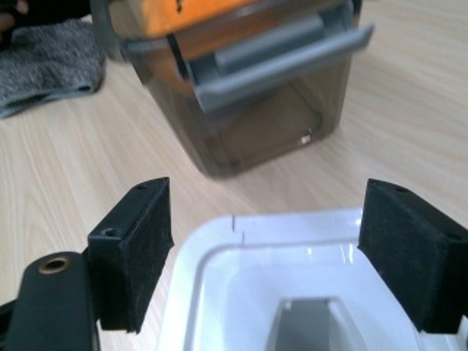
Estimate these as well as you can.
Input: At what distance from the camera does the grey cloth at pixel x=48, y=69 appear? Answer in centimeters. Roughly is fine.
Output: 38
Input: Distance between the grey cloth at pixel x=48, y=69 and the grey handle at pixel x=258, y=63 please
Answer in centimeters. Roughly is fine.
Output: 33
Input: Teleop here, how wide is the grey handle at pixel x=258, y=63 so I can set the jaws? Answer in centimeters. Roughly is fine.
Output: 3
